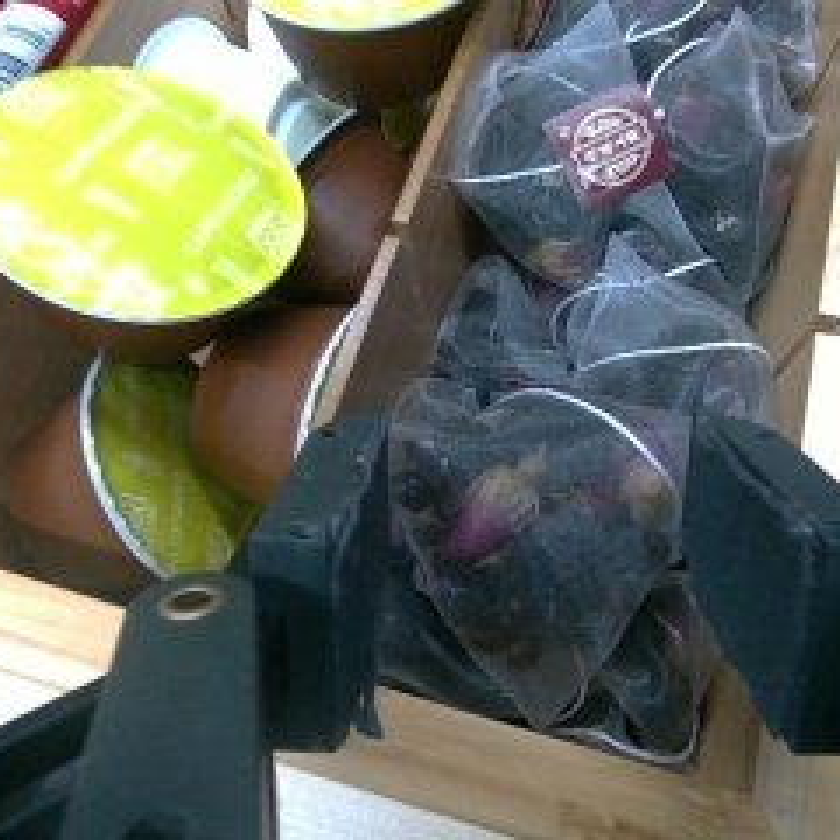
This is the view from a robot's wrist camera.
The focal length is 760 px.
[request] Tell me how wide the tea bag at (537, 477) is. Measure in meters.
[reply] roughly 0.038 meters
